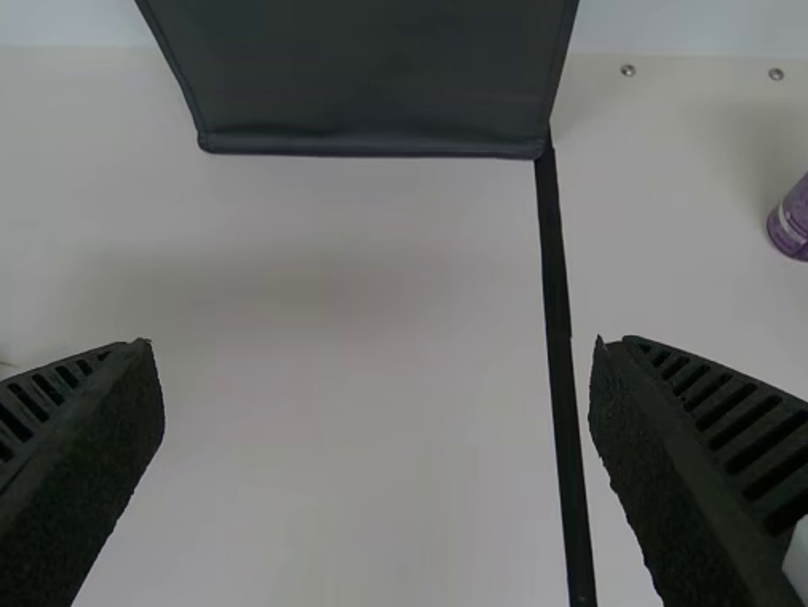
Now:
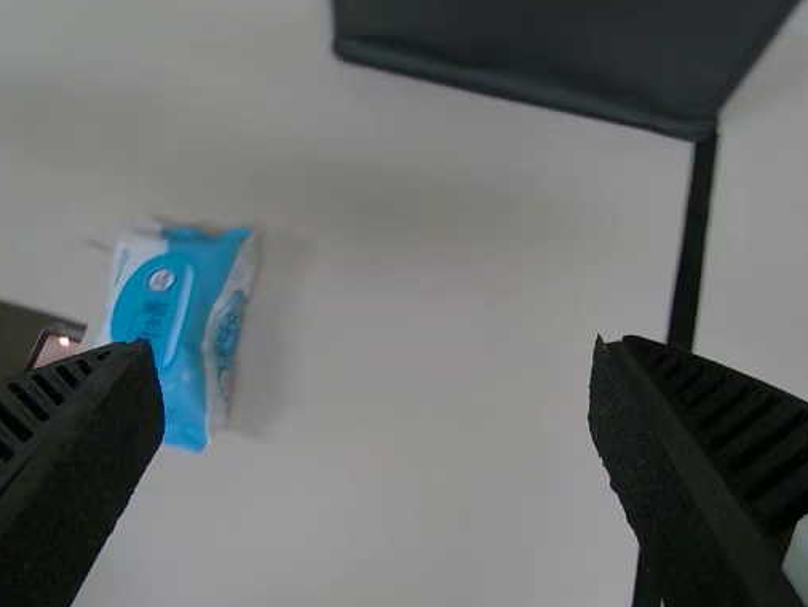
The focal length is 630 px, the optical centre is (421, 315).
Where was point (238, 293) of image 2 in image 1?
hidden
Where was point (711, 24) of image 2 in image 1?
[511, 59]
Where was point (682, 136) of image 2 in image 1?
[523, 157]
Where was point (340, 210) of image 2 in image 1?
[232, 282]
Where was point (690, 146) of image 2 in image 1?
[531, 164]
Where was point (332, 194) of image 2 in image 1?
[222, 270]
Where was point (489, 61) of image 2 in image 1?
[340, 127]
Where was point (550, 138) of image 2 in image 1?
[408, 182]
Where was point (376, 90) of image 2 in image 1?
[246, 172]
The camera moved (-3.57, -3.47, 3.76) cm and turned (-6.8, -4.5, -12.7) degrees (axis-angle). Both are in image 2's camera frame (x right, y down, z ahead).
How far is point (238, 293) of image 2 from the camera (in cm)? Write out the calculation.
Match in image 1: hidden, so can't triangulate
Depth by eye ≈ 40.8 cm
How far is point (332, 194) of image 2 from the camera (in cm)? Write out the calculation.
Match in image 1: (222, 270)
Lens distortion: small
Without the rotation = (222, 270) rotated by (6.8, 4.5, 12.7) degrees = (294, 159)
Shift in x = 294 - 332 = -38 px
Pixels from centre = 294 - 421 = -127 px
Depth = (focal length × move right - pixels from centre × move ahead) / shift = (630 × (-3.57) - (-127) × 3.76) / (-38) = (-2249.1 - (-477.52)) / (-38) = -1771.58 / (-38) = 46.6 cm
